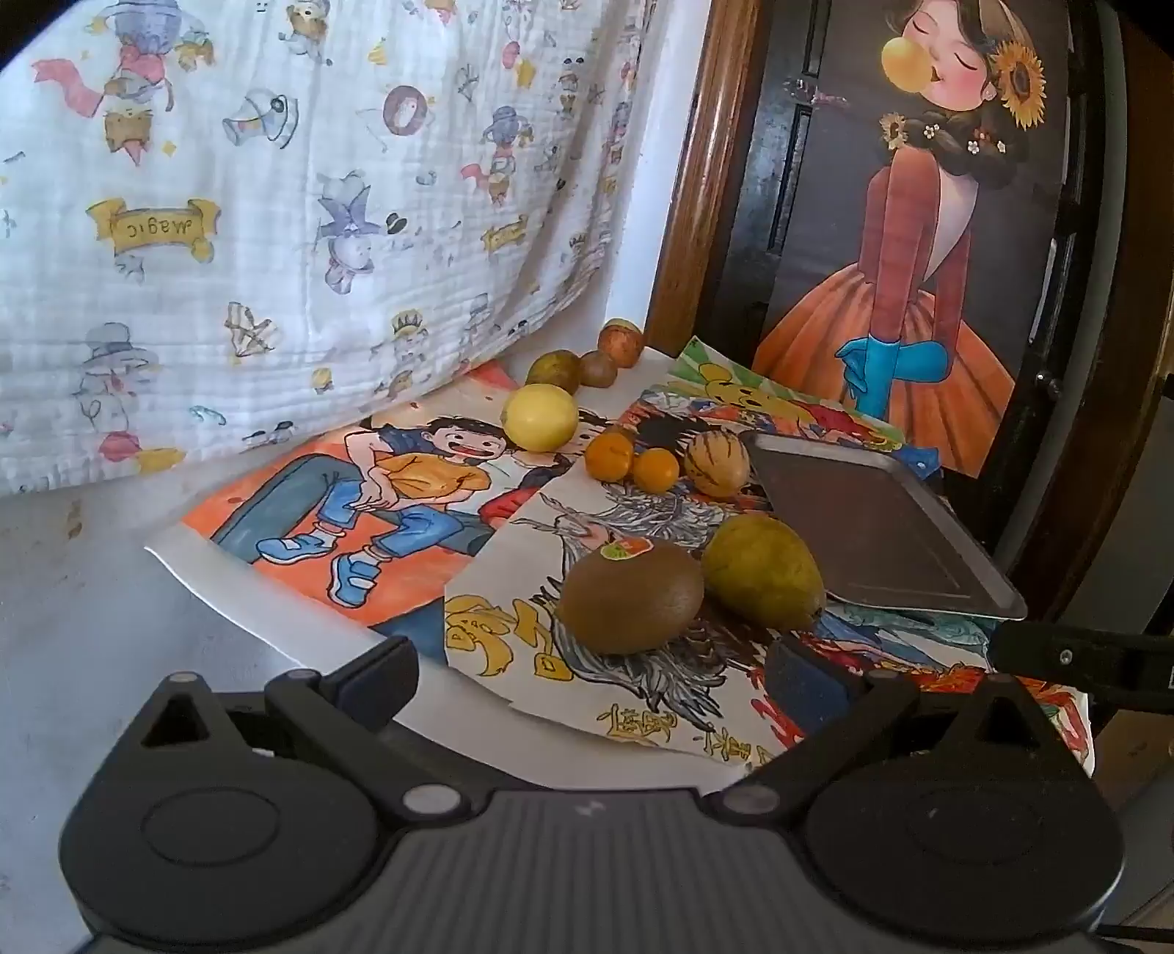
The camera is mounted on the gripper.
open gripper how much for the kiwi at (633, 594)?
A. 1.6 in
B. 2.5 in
B. 2.5 in
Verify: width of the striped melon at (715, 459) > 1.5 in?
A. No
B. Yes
B. Yes
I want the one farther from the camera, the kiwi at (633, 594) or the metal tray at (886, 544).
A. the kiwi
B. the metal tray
B. the metal tray
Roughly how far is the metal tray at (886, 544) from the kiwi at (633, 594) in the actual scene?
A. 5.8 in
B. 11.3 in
B. 11.3 in
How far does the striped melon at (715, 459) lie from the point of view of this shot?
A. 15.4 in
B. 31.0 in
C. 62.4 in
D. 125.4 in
A. 15.4 in
